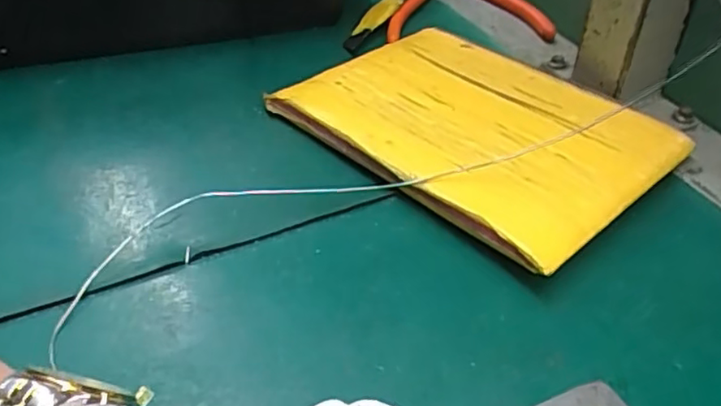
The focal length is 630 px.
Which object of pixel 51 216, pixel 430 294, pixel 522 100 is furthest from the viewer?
pixel 522 100

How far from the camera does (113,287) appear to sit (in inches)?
10.58

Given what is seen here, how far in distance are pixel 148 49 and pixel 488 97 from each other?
231 millimetres

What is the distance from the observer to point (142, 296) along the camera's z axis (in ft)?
0.87

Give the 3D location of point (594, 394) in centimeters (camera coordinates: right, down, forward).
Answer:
(8.7, 7.1, 23.5)

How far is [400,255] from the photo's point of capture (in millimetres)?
287

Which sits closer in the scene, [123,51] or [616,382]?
[616,382]

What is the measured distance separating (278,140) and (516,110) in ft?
0.43

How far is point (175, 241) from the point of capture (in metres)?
0.29

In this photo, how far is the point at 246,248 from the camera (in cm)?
28.8

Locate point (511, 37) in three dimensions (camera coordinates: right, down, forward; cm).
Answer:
(10.5, -11.5, 43.8)

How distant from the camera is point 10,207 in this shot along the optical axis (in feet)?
1.02

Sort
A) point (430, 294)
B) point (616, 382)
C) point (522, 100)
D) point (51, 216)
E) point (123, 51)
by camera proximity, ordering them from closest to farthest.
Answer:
1. point (616, 382)
2. point (430, 294)
3. point (51, 216)
4. point (522, 100)
5. point (123, 51)

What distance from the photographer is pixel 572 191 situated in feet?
0.96

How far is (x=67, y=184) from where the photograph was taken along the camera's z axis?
32.1 cm

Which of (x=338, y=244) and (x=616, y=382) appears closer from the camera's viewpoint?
(x=616, y=382)

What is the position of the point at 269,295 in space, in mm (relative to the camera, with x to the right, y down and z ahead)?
(-39, 40, 272)

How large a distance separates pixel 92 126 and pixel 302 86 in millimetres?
122

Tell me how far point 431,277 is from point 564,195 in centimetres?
7.4

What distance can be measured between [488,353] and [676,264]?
0.10m

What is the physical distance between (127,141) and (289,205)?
0.11m

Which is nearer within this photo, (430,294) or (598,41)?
(430,294)

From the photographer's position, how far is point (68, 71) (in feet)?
1.34
